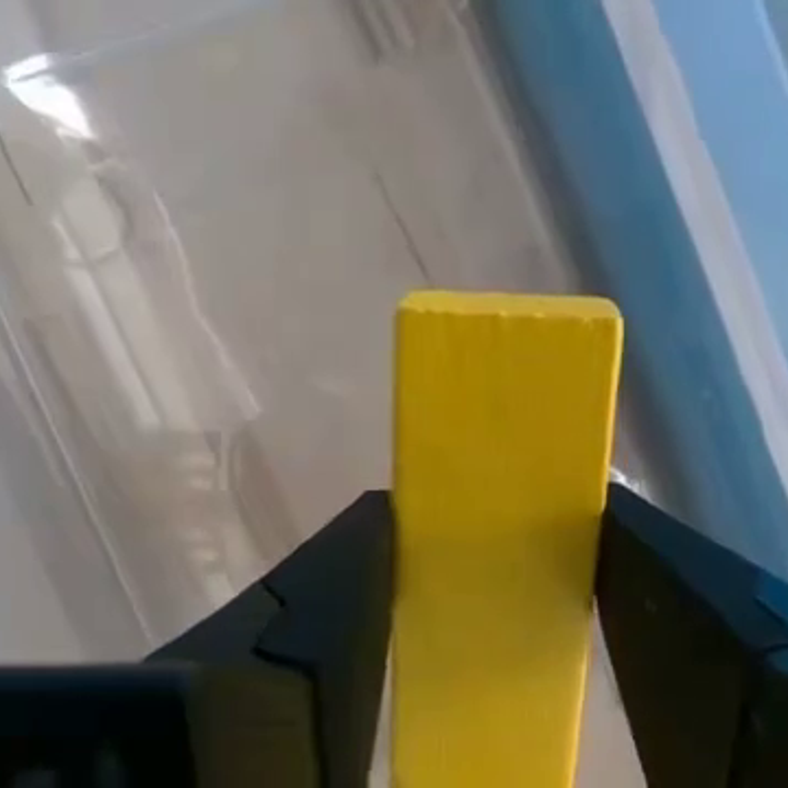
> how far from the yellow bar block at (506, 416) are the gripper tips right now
0.022 meters, roughly.
